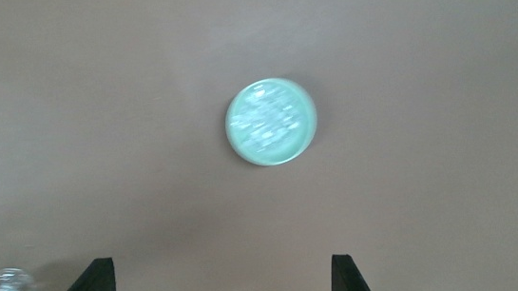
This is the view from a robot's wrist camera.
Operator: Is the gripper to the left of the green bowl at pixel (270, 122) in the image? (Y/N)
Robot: Y
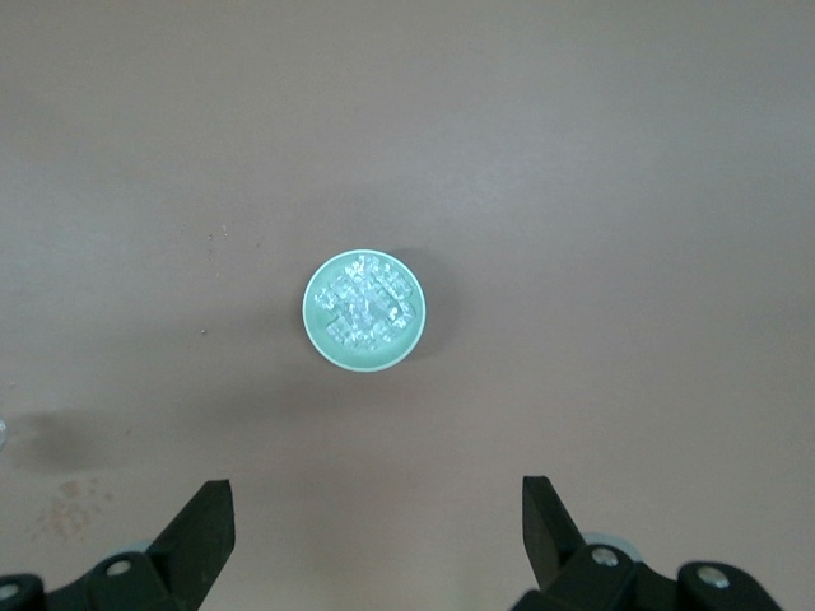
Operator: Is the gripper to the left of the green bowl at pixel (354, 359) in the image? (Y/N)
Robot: N
